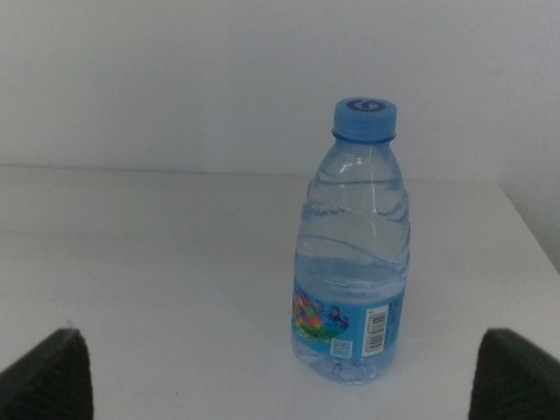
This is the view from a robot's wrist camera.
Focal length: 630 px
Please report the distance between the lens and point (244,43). Approximately 23.2 in.
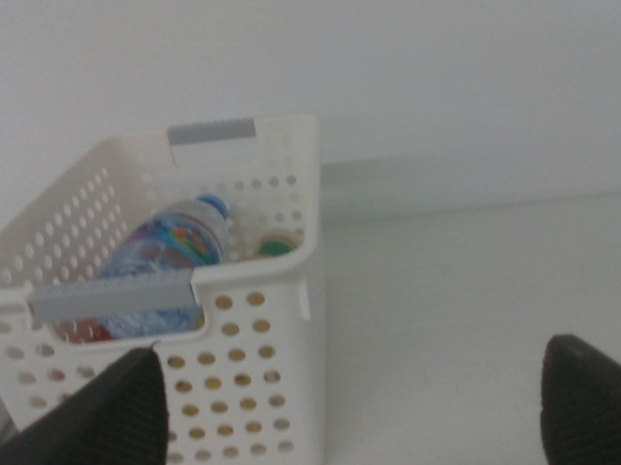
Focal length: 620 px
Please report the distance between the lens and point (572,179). Approximately 25.0 in.
